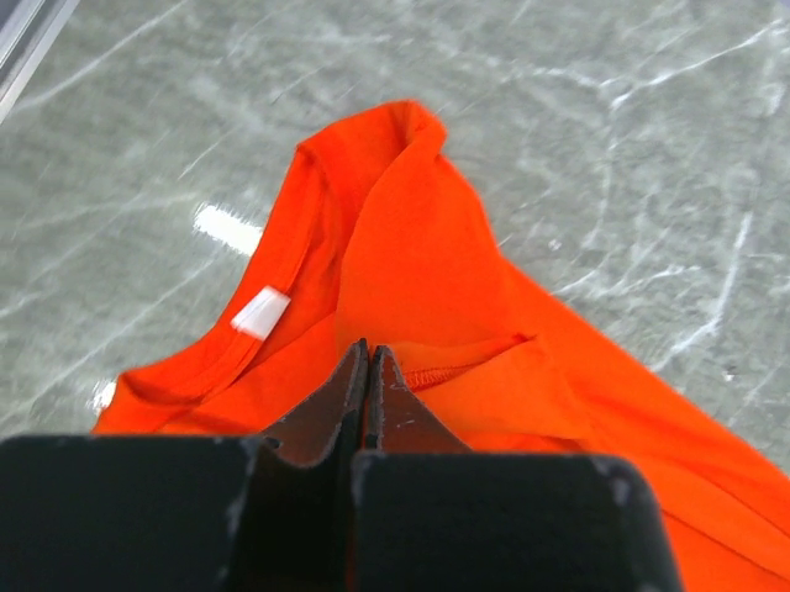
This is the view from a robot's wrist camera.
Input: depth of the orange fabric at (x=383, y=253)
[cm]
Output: 26.8cm
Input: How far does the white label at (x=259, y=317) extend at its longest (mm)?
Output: 27mm
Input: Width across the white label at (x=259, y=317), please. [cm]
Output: 1.8cm
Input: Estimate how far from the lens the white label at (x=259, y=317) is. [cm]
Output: 26.0cm
